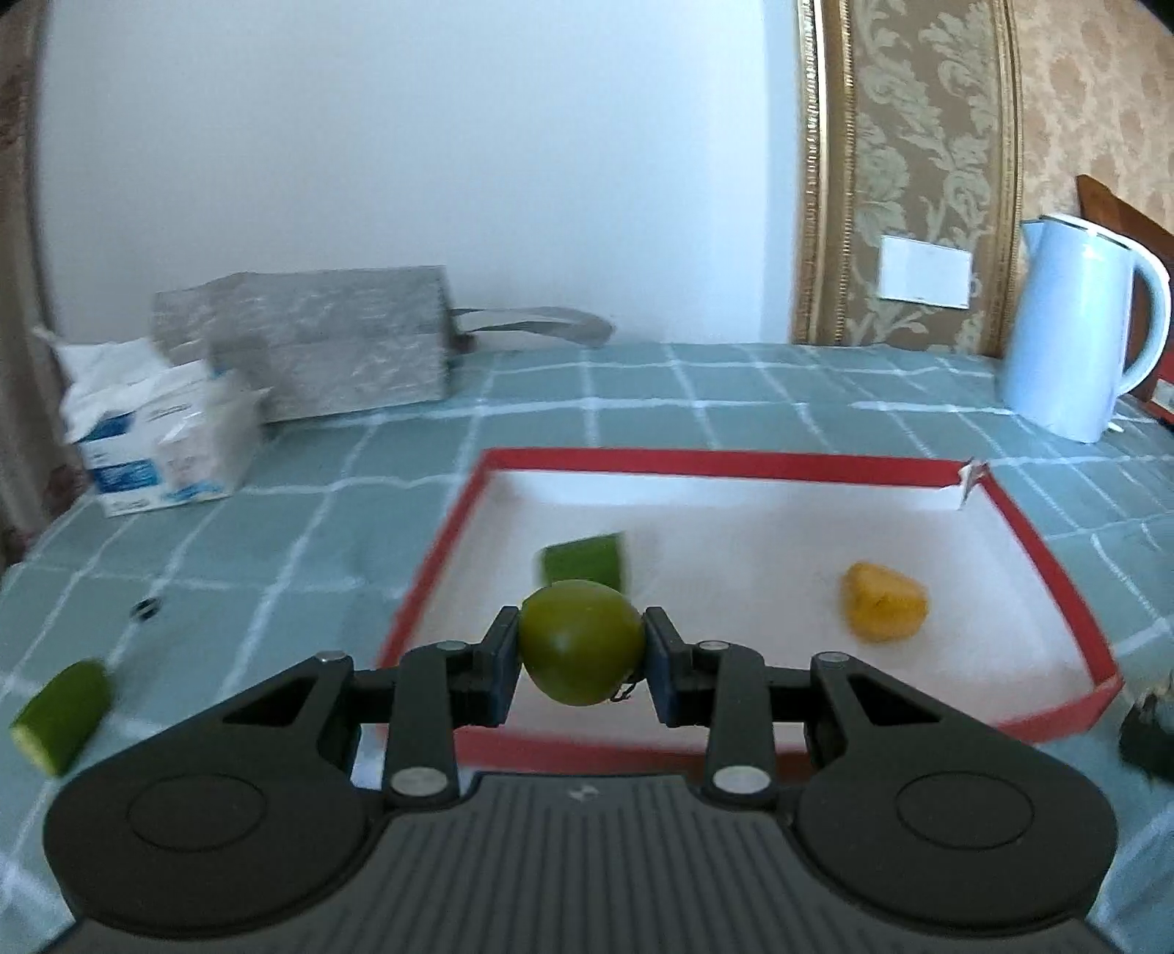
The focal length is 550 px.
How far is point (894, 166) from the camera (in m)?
0.546
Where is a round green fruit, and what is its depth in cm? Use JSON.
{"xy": [582, 639], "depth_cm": 12.7}
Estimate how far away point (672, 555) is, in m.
0.280
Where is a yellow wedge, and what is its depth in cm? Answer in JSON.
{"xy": [882, 602], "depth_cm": 21.6}
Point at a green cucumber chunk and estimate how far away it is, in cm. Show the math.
Pixel: (584, 558)
Edges: (538, 564), (623, 562)
Apparent span = √((623 - 538)² + (564 - 562)²) = 85 px
Physical span ≈ 3.5 cm
Distance = focal length · physical span / apparent span = 550 · 3.5 / 85 = 22.6 cm
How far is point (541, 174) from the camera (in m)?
0.622
